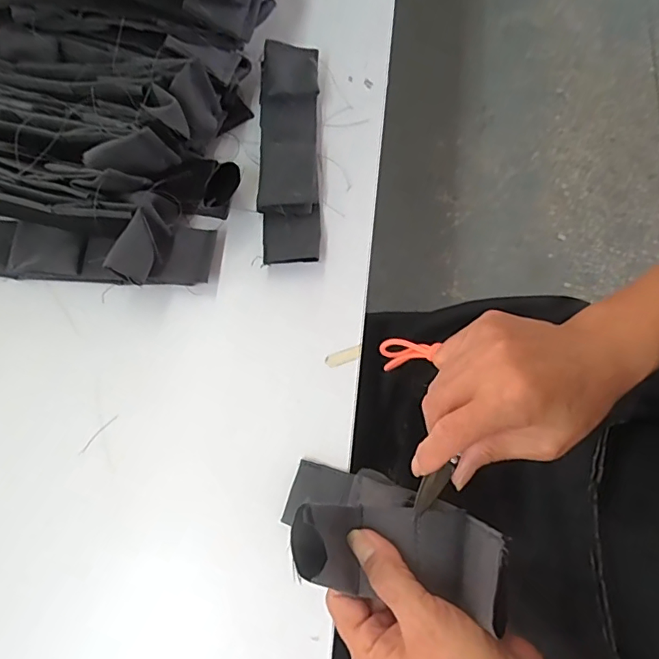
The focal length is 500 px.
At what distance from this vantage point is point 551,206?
1262 mm

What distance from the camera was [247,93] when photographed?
447 mm

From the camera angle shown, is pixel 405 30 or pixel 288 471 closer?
pixel 288 471

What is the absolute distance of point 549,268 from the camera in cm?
123.8

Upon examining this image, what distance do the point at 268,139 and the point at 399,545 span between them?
0.309 metres

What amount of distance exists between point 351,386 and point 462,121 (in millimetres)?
1255

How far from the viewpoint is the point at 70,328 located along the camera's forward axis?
378 mm

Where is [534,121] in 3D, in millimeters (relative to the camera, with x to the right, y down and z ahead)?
(568, -576, 1396)

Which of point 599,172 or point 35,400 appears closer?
point 35,400

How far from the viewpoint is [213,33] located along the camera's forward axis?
1.294 ft

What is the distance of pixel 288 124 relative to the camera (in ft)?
1.345

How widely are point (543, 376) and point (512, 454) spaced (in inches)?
1.88

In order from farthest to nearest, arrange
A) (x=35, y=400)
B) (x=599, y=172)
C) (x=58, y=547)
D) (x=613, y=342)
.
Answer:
(x=599, y=172), (x=35, y=400), (x=58, y=547), (x=613, y=342)

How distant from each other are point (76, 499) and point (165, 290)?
0.158 meters

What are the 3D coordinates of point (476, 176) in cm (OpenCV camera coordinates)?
(39.0, -40.4, 133.6)

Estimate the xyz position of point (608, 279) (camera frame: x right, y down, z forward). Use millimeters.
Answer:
(681, -122, 1231)

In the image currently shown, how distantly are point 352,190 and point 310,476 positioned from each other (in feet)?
0.741

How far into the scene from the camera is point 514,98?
1.414 meters

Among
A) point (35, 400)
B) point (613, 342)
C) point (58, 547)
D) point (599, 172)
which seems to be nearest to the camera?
point (613, 342)

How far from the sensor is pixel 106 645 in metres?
0.312

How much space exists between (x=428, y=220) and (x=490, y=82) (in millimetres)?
484

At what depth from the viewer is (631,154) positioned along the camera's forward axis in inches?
51.50

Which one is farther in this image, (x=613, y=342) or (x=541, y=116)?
(x=541, y=116)
